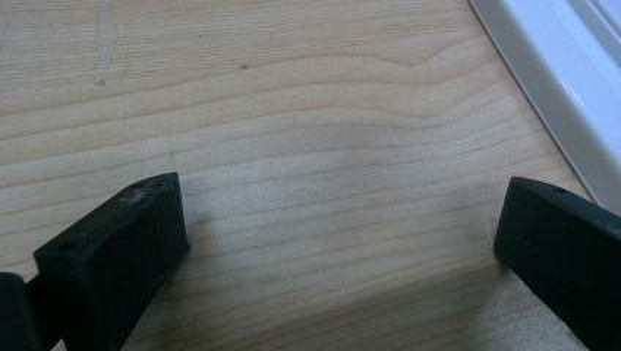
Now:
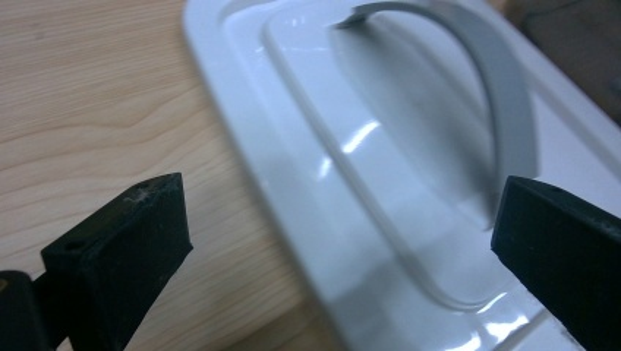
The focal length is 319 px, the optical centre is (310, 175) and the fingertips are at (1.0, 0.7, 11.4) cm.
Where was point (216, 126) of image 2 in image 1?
[510, 82]
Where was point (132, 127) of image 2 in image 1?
[416, 67]
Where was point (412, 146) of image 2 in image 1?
out of view
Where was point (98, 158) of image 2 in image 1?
[383, 93]
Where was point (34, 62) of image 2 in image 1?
out of view
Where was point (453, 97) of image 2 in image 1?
out of view
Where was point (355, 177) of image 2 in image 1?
out of view
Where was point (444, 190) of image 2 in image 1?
out of view
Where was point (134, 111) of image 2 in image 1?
[415, 50]
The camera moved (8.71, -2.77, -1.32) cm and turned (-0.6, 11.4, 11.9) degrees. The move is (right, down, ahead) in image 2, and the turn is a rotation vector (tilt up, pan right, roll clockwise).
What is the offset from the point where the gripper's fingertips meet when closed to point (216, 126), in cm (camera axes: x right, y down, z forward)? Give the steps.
Match in image 1: (510, 82)
Lens distortion: small
Without the rotation = (510, 82) rotated by (0.6, -11.4, -11.9) degrees = (410, 57)
Shift in x = 410 - 216 = 194 px
Pixels from centre = 410 - 310 = 100 px
Depth = (focal length * move right - pixels from centre * move ahead) / shift = (319 * 8.71 - 100 * (-1.32)) / 194 = (2778.49 - (-132)) / 194 = 2910.49 / 194 = 15.0 cm
Right of the camera = (x - centre x) * depth / focal length = (216 - 310) * 15.0 / 319 = -4.4 cm
Down from the camera = (y - centre y) * depth / focal length = (126 - 175) * 15.0 / 319 = -2.3 cm
From the fingertips = (right, down, depth) - fingertips = (-4.4, -2.3, 15.0) - (1.0, 0.7, 11.4) = (-5.4, -3.0, 3.6) cm
Between the fingers? no
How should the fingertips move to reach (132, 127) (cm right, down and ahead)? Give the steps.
Match in image 1: (416, 67)
Lens distortion: small
Without the rotation = (416, 67) rotated by (0.6, -11.4, -11.9) degrees = (326, 55)
Shift in x = 326 - 132 = 194 px
Pixels from centre = 326 - 310 = 16 px
Depth = (focal length * move right - pixels from centre * move ahead) / shift = (319 * 8.71 - 16 * (-1.32)) / 194 = (2778.49 - (-21.12)) / 194 = 2799.61 / 194 = 14.4 cm
Right of the camera = (x - centre x) * depth / focal length = (132 - 310) * 14.4 / 319 = -8.0 cm
Down from the camera = (y - centre y) * depth / focal length = (127 - 175) * 14.4 / 319 = -2.2 cm
From the fingertips = (right, down, depth) - fingertips = (-8.0, -2.2, 14.4) - (1.0, 0.7, 11.4) = (-9.0, -2.9, 3.0) cm
Between the fingers? no
